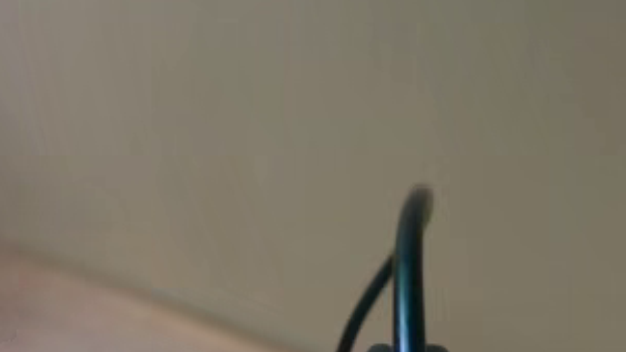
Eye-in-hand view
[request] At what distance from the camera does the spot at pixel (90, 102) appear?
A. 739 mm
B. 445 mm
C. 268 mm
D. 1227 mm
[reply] A.
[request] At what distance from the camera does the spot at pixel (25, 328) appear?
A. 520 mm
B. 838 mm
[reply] B.
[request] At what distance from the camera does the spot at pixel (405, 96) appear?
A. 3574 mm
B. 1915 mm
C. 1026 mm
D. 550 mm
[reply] D.
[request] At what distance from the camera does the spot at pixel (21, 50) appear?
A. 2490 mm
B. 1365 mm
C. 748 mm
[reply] C.
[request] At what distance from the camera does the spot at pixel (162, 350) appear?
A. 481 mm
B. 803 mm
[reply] B.
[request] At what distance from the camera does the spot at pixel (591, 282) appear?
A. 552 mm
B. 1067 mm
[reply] A.
